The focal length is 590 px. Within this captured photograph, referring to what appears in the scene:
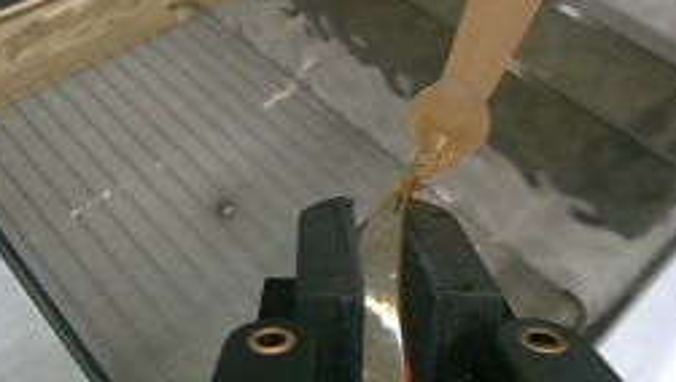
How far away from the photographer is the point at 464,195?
0.241 metres

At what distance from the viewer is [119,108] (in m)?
0.265

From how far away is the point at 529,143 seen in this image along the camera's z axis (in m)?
0.203

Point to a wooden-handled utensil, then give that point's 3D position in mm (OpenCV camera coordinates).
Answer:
(486, 14), at (29, -35, 117)

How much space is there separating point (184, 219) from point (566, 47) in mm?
160

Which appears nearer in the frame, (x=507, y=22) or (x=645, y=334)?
(x=507, y=22)

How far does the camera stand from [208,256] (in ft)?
0.727

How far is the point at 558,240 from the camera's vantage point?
217 mm

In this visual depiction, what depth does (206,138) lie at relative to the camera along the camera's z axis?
0.847 feet

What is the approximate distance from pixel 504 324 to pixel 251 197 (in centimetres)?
17.6

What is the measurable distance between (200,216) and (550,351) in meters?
0.183

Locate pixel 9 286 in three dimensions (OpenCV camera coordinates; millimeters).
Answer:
(-120, 35, 207)

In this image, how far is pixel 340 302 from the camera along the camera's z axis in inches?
3.06

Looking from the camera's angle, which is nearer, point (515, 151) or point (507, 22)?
point (507, 22)

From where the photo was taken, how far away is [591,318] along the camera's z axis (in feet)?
0.708

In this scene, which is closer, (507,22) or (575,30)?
(507,22)

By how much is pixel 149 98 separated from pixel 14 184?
7.0 centimetres

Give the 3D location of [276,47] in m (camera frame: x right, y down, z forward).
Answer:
(-0.030, -0.070, 0.285)
